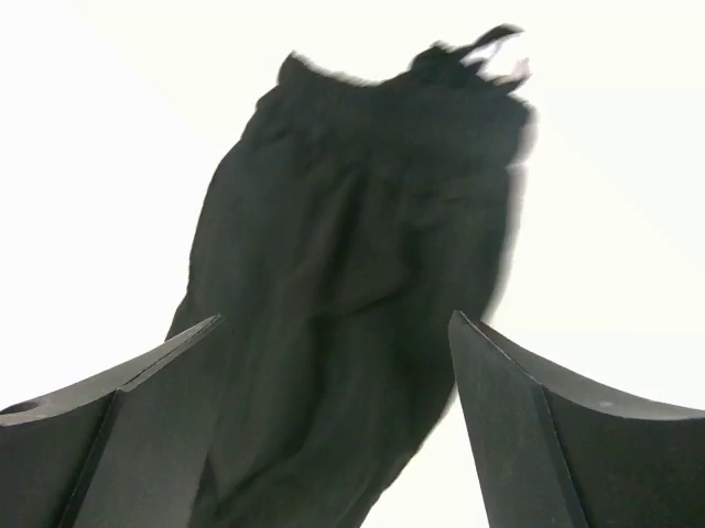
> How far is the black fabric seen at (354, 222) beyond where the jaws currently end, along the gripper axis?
The black fabric seen at (354, 222): 9.6 cm.
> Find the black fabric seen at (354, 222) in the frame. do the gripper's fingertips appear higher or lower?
In the frame, the gripper's fingertips appear lower than the black fabric seen at (354, 222).
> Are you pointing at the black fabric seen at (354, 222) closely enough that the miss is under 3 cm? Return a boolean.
false
